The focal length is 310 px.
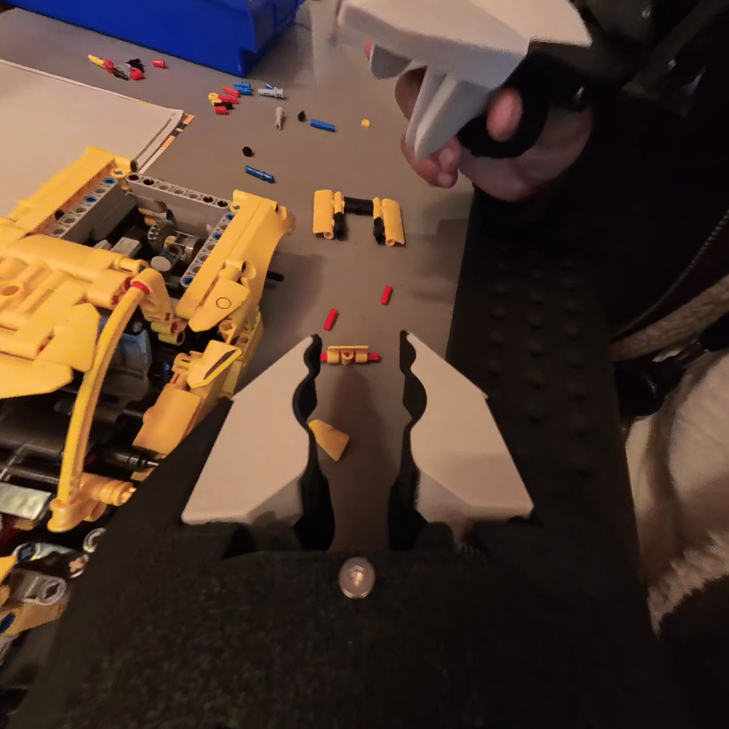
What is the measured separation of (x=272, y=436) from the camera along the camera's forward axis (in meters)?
0.08

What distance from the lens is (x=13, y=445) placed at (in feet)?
0.33

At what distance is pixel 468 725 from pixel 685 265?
0.25 m

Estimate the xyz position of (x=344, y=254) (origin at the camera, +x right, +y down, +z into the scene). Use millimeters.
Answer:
(-15, -82, 228)

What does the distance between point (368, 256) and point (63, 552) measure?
0.22 meters

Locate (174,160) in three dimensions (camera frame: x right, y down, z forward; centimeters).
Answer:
(-14.9, -16.0, 24.1)

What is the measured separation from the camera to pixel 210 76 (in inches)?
12.02

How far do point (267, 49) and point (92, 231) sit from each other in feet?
1.14

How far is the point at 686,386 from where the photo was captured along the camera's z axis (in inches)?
6.99

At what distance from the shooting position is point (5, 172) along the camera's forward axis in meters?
0.20

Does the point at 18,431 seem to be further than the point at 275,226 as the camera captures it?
No

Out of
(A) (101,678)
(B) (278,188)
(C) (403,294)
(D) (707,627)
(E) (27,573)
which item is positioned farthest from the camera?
(B) (278,188)

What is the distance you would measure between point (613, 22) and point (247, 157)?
0.799ft

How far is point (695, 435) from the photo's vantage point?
169mm

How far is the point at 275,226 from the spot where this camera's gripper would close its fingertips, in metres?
0.08

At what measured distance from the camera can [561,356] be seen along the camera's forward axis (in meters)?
0.19

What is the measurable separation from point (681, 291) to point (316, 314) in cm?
22.1

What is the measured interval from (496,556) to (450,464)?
0.068 ft

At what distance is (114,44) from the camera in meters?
0.30

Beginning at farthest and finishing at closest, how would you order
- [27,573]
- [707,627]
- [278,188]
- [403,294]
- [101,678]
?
[278,188] → [403,294] → [707,627] → [27,573] → [101,678]

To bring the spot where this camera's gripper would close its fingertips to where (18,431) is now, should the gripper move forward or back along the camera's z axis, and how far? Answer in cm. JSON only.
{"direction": "back", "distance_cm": 4.9}

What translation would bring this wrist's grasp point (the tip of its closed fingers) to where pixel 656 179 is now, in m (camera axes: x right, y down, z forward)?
(0.170, -0.094, 0.025)

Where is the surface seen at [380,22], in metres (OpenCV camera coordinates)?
(0.005, -0.100, 0.090)

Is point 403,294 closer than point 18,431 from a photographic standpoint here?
No

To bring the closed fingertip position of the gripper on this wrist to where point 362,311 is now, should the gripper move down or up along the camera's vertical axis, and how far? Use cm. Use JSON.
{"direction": "up", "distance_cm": 2.1}

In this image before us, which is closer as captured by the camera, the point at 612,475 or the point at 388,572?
the point at 388,572

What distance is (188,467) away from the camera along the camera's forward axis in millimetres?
72
